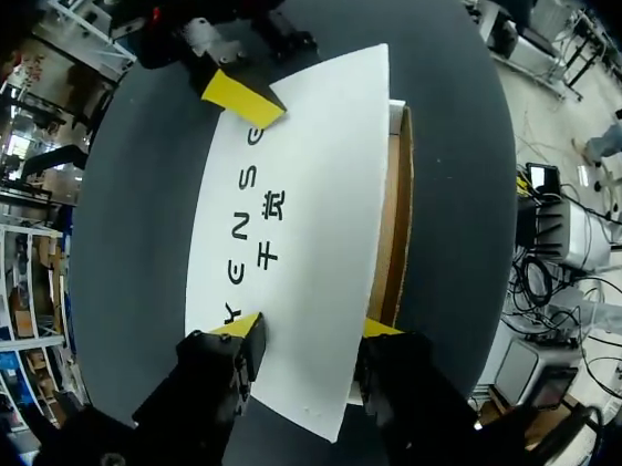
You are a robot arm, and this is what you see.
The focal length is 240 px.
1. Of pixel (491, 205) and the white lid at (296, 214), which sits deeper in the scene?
Pixel (491, 205).
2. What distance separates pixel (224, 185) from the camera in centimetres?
14.7 cm.
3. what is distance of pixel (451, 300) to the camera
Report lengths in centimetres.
15.0 cm.
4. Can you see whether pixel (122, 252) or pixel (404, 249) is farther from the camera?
Pixel (122, 252).
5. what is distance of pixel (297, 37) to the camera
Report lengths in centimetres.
11.0 cm.
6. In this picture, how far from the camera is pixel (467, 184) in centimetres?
15.5 cm.
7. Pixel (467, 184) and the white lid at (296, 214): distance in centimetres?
14.5 cm.
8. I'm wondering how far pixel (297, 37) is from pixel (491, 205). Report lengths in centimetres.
19.1 cm.
